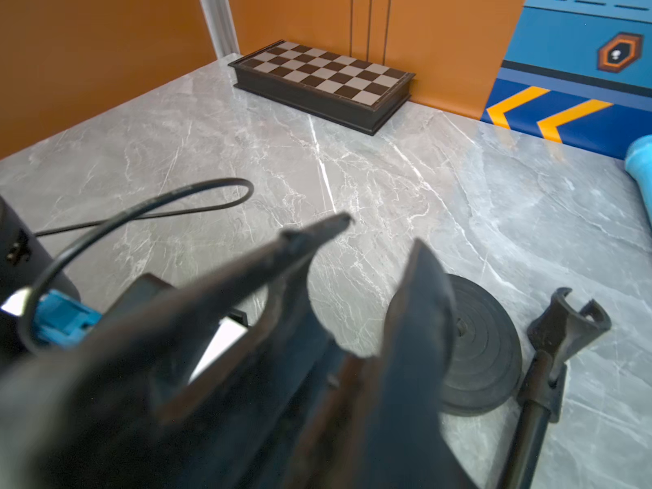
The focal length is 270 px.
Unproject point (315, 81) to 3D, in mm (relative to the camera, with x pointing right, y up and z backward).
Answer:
(-16, 262, -470)

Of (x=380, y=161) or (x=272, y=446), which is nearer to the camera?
(x=272, y=446)

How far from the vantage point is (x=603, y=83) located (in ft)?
1.195

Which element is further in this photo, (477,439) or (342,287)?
(342,287)

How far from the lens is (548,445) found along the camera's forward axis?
189mm

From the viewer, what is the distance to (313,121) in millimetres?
464

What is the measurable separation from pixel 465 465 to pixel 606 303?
8.07 inches

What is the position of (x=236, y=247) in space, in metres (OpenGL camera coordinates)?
(-0.098, -0.002, -0.311)

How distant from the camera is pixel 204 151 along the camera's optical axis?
0.423m

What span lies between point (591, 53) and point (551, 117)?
3.44 inches

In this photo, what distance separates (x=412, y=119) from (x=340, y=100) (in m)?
0.128

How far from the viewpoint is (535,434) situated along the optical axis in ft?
0.574

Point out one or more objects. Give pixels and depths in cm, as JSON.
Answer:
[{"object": "pole", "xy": [531, 414], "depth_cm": 18.1}]

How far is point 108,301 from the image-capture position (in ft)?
0.917

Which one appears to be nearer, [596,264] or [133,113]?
[596,264]

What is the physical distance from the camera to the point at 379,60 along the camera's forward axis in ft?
1.698

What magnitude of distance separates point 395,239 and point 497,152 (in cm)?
23.7

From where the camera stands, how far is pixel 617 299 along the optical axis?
24.9cm
